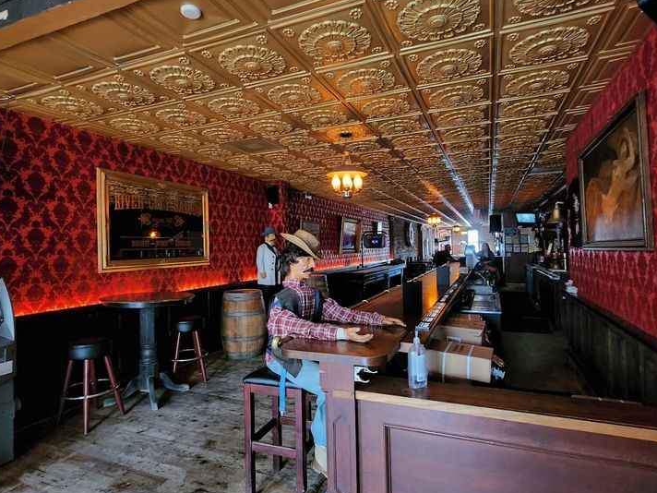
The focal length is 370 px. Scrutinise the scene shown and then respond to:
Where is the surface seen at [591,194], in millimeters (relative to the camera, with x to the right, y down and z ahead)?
(2672, -529, 3807)

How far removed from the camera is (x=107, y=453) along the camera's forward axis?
2.86 meters

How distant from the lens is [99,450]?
291 centimetres

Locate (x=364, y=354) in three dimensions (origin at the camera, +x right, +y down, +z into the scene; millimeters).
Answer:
(164, 497, 1734)

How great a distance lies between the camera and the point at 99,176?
4.31 m

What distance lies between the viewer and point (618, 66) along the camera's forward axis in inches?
113

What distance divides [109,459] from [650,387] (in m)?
3.80

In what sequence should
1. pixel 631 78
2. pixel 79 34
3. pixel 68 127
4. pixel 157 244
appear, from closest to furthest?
pixel 79 34
pixel 631 78
pixel 68 127
pixel 157 244

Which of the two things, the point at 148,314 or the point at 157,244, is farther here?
the point at 157,244

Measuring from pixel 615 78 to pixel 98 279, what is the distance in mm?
5433

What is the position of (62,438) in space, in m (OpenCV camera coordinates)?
(-2.23, 1.61, 3.13)

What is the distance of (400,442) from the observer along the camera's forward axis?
1.70 meters

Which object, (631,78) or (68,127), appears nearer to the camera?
(631,78)

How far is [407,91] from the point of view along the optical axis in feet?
10.8

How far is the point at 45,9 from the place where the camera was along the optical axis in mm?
1920

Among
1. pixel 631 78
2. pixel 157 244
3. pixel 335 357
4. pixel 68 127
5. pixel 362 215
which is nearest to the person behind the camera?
pixel 335 357

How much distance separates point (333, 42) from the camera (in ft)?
8.03

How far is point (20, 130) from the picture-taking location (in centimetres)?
360

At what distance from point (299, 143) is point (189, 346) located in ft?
10.6

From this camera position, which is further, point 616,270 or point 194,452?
point 616,270

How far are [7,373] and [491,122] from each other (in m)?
4.95

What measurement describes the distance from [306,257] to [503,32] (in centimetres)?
191

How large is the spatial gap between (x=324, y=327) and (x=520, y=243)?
14.9 m
